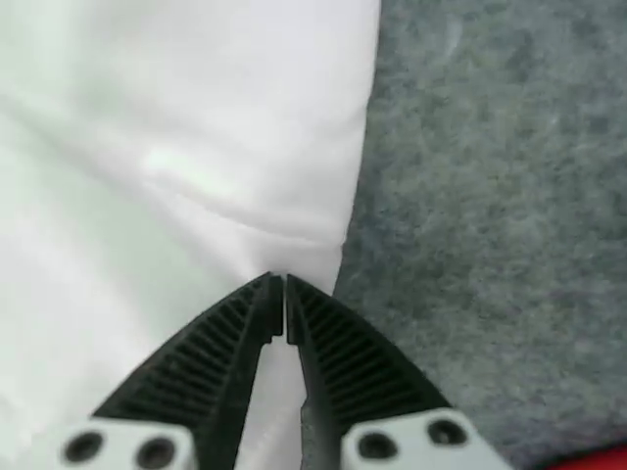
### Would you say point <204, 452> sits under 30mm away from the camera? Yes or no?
no

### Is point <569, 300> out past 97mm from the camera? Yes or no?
yes

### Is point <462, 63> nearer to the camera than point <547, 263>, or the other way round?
point <462, 63>

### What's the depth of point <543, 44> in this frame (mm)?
approx. 91mm

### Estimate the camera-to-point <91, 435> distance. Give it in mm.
approx. 75mm

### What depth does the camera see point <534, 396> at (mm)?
approx. 146mm

